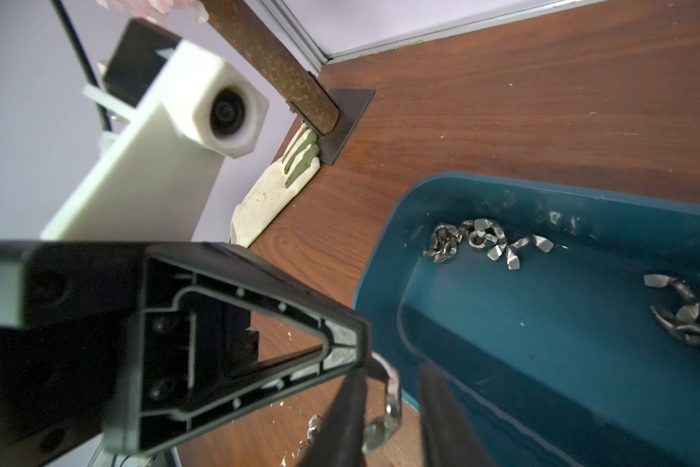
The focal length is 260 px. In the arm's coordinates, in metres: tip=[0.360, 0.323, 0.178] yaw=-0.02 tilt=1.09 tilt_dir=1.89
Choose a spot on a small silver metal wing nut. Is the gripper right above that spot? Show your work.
Small silver metal wing nut: pixel (394, 400)
Going straight down, the gripper lands at: (485, 394)
Error right in the image ≈ 0.001 m
Error up in the image ≈ -0.005 m
Image right, in the arm's axes = (cos(yaw), sin(yaw)) = (cos(-0.02), sin(-0.02)) = (1.000, -0.020)
Image up, in the arm's axes = (-sin(yaw), cos(yaw)) = (0.020, 1.000)
Move = error right × image right + error up × image up = 0.001 × (1.000, -0.020) + (-0.005) × (0.020, 1.000) = (0.001, -0.005) m
Goal = tip + move = (0.360, 0.323) + (0.001, -0.005) = (0.361, 0.318) m
Length of the move = √(0.001² + (-0.005)²) = 0.005 m
Lined up (within 0.02 m)? 0.005 < 0.02, so yes
